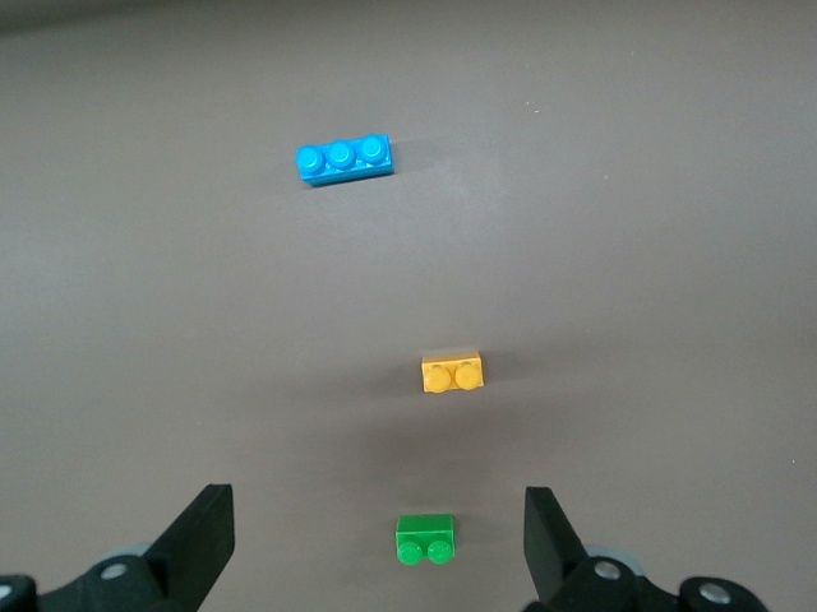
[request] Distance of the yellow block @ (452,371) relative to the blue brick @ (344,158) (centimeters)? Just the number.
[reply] 24.2
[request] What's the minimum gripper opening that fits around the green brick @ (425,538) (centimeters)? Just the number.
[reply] 6.4
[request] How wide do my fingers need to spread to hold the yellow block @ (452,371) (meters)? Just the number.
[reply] 0.038
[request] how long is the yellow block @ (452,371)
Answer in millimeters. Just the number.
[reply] 63
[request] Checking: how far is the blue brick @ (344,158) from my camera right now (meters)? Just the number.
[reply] 0.491
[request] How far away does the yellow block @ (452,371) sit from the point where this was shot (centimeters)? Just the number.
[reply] 51.6
